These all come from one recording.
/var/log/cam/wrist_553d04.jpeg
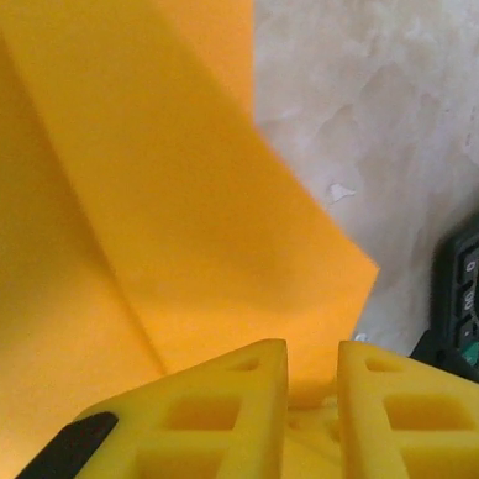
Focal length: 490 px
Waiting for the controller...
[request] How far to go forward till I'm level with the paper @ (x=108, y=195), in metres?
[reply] 0.021 m
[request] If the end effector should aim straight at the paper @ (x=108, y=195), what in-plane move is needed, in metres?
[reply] Left: 0.043 m, then up: 0.026 m
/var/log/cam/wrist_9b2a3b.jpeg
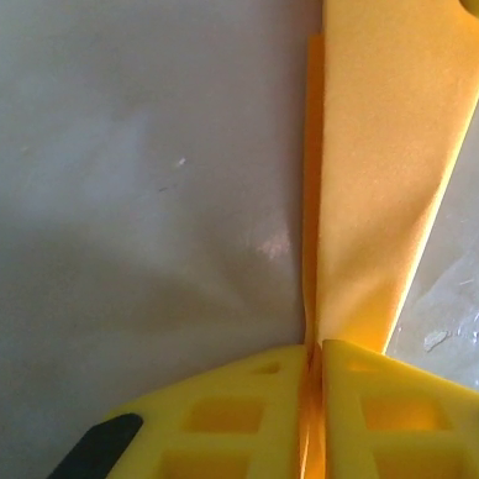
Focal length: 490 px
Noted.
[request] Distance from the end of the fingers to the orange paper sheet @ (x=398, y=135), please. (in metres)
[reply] 0.047 m
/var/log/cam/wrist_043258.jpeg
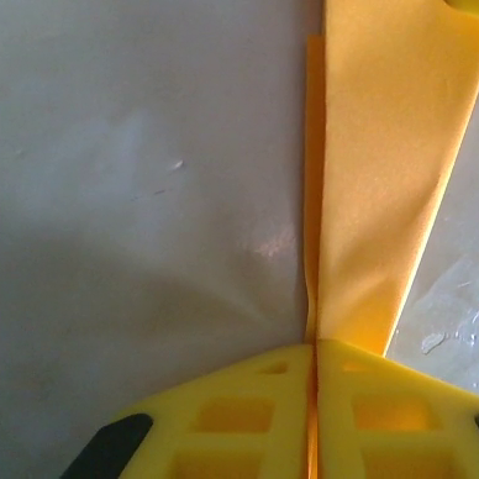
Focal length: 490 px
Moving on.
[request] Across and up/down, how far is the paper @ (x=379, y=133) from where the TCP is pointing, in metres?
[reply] Right: 0.012 m, then up: 0.042 m
